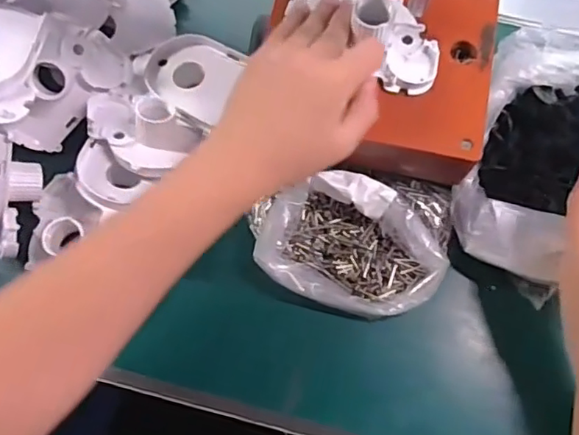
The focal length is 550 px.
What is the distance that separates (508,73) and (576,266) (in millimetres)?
161

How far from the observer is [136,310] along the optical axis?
1.016ft

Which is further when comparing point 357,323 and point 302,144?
point 357,323

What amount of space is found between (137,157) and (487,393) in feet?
0.937

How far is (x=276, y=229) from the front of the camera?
37.0 cm

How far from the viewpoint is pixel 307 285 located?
14.67 inches

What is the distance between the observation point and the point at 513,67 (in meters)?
0.399

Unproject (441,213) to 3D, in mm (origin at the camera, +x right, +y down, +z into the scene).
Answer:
(107, -3, 390)

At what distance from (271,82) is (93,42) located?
167mm

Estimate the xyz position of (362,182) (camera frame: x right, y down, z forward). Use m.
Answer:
(0.049, -0.024, 0.373)

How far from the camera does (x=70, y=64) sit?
0.389 meters

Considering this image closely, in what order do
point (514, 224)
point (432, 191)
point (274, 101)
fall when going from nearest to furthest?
point (274, 101), point (514, 224), point (432, 191)

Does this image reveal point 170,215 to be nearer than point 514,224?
Yes

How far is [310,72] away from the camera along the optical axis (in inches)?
11.78

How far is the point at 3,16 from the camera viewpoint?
0.383 m

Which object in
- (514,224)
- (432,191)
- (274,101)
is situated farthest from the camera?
(432,191)

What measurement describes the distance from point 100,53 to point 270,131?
17.0 centimetres

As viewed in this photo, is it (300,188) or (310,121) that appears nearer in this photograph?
(310,121)

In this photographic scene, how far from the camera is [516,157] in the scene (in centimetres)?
38.1

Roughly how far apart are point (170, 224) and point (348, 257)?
0.137 meters

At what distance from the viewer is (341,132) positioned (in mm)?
323

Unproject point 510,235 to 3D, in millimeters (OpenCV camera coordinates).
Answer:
(144, 12, 361)

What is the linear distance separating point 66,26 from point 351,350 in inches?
11.76
